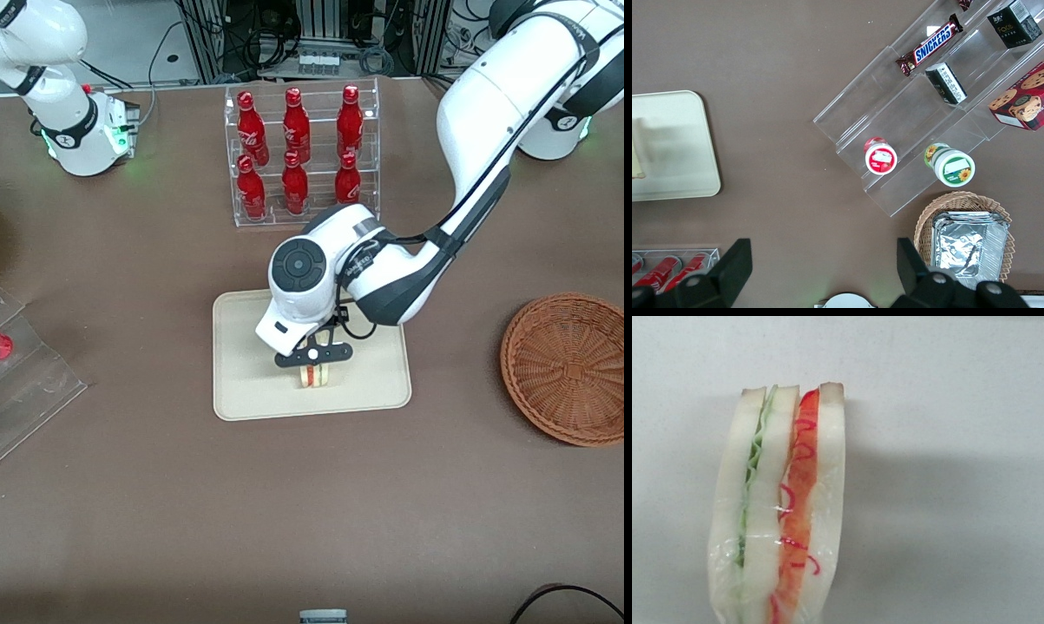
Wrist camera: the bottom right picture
Prompt: What's the camera's distance to the sandwich at [780, 544] in inches? Round it. Use a full sentence.
Response: The distance from the camera to the sandwich at [780, 544] is 5 inches.

Prompt: Does the camera see the surface at [677, 425] from a shorter distance than the surface at [838, 487]?
Response: no

Prompt: Based on this photo, what's the distance between the surface at [677, 425] and the sandwich at [780, 544] in inches? Round it. Use a full sentence.
Response: The distance of the surface at [677, 425] from the sandwich at [780, 544] is about 5 inches.

Prompt: Measured from the camera, is the surface at [925, 497] farther than the surface at [734, 554]?
Response: yes

